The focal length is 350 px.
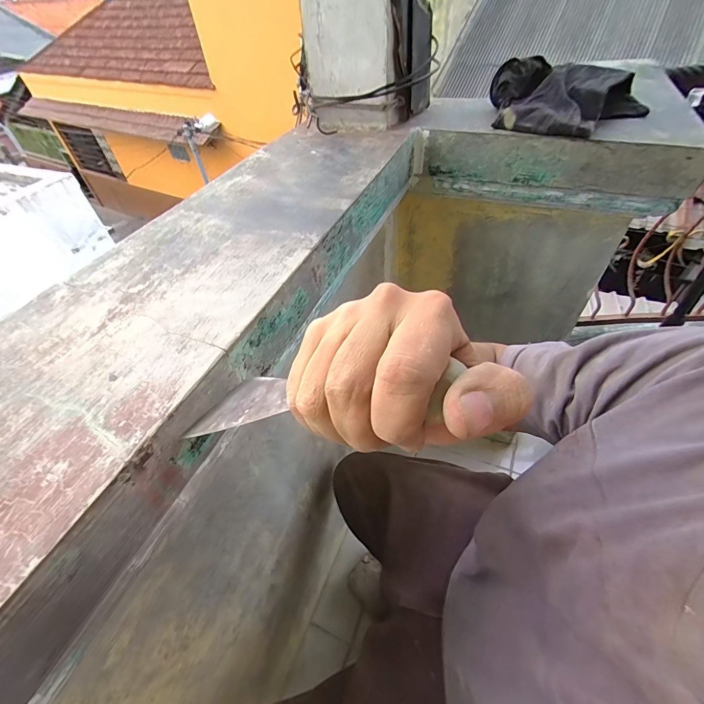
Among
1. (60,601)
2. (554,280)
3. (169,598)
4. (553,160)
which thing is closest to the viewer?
(60,601)

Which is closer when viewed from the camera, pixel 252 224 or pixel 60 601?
pixel 60 601

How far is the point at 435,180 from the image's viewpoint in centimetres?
65.4

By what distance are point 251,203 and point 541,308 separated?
65.0 cm

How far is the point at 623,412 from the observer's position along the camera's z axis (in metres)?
0.24

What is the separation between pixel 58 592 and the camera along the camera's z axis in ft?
0.63

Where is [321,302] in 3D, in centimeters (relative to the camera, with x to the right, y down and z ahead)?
(-3.7, -6.0, 42.6)

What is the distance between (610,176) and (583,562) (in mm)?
603

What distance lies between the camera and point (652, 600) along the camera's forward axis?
0.564ft

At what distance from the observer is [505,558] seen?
32.4 cm

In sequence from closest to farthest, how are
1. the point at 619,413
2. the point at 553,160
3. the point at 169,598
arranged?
the point at 619,413 → the point at 169,598 → the point at 553,160

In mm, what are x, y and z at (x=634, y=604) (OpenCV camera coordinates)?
(142, 127, 176)

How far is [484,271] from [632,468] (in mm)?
613

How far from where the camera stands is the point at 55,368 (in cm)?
27.2

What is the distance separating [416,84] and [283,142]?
24.5 cm

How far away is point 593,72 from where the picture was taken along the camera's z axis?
600mm

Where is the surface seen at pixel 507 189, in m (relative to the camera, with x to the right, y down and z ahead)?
(0.276, -0.287, 0.621)

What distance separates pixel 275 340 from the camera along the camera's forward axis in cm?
33.7

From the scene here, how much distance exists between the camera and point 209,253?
0.37 metres

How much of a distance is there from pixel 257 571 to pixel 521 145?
0.78m

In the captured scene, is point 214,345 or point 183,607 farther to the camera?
point 183,607

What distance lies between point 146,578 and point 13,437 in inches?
6.96
